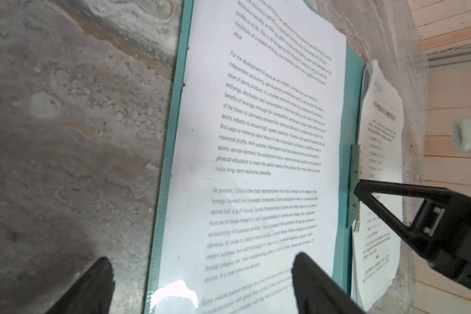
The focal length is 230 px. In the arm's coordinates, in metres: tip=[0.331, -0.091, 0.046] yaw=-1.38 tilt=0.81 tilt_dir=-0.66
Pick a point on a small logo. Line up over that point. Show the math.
Small logo: at (378, 87)
Spot straight below the gripper: (159, 241)
Error right in the image ≈ 0.363 m
Error up in the image ≈ 0.125 m
Image right, in the arm's axes = (cos(yaw), sin(yaw)) = (cos(-1.38), sin(-1.38)) = (0.190, -0.982)
Image up, in the arm's axes = (-sin(yaw), cos(yaw)) = (0.982, 0.190)
Move = error right · image right + error up · image up = 0.363 · (0.190, -0.982) + 0.125 · (0.982, 0.190) = (0.192, -0.333) m
New position = tip + move = (0.331, -0.091) + (0.192, -0.333) = (0.523, -0.424) m
Distance to move = √(0.192² + (-0.333)²) = 0.384 m
Lined up to begin with (within 0.02 m)? 0.384 ≥ 0.02, so no
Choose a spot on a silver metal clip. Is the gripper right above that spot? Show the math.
Silver metal clip: at (355, 187)
Spot straight below the gripper: (159, 241)
Error right in the image ≈ 0.257 m
Error up in the image ≈ -0.002 m
Image right, in the arm's axes = (cos(yaw), sin(yaw)) = (cos(-1.38), sin(-1.38)) = (0.190, -0.982)
Image up, in the arm's axes = (-sin(yaw), cos(yaw)) = (0.982, 0.190)
Move = error right · image right + error up · image up = 0.257 · (0.190, -0.982) + (-0.002) · (0.982, 0.190) = (0.047, -0.253) m
New position = tip + move = (0.331, -0.091) + (0.047, -0.253) = (0.378, -0.344) m
Distance to move = √(0.047² + (-0.253)²) = 0.257 m
Lined up (within 0.02 m)? 0.257 ≥ 0.02, so no
